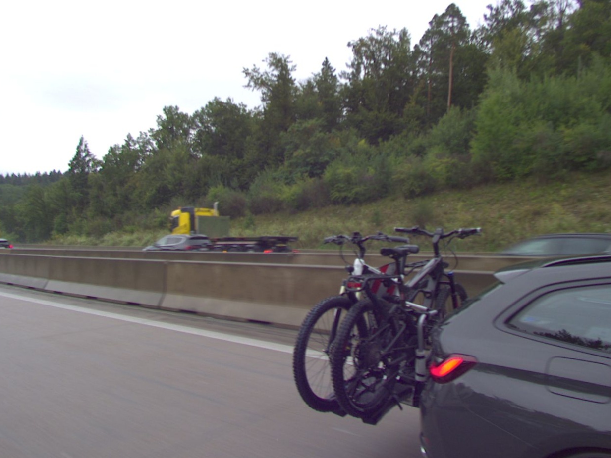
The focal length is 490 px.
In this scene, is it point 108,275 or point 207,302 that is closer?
point 207,302

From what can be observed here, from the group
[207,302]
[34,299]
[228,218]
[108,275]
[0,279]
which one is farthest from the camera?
[228,218]

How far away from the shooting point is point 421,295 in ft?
9.58

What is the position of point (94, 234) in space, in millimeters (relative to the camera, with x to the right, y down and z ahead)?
(-27950, 662, 64402)

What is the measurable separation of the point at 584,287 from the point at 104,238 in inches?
2570

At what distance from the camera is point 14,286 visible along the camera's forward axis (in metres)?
16.0

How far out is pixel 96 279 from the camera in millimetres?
12358

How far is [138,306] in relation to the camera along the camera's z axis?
10.8m

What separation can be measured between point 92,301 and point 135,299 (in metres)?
1.93

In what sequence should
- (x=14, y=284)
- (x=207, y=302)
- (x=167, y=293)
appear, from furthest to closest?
(x=14, y=284)
(x=167, y=293)
(x=207, y=302)

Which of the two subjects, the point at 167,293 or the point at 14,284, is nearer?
the point at 167,293

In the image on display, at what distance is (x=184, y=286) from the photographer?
995 centimetres

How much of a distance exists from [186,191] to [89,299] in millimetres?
65562

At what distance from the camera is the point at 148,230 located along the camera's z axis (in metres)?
58.8

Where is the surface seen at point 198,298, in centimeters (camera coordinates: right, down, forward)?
(-212, 134, 969)

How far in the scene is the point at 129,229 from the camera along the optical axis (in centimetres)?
5902

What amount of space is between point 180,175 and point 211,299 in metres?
72.2

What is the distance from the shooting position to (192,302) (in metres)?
9.73

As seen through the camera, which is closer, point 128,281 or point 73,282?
point 128,281

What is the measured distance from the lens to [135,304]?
36.1 ft

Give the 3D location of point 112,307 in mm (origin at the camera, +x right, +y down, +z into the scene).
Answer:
(-4542, 1777, 11400)

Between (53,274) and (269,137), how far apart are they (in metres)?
64.2

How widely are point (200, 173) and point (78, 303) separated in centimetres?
6516
